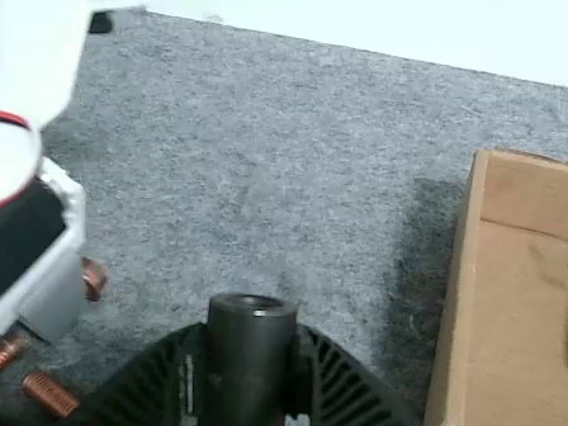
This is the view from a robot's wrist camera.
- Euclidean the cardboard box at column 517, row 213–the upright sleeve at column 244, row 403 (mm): 207
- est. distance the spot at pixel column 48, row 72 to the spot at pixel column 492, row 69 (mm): 328
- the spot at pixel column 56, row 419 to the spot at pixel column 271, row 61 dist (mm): 283
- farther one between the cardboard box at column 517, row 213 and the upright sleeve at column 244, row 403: cardboard box
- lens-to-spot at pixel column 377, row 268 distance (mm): 259
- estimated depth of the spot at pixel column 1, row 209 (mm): 152
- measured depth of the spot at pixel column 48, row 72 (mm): 173
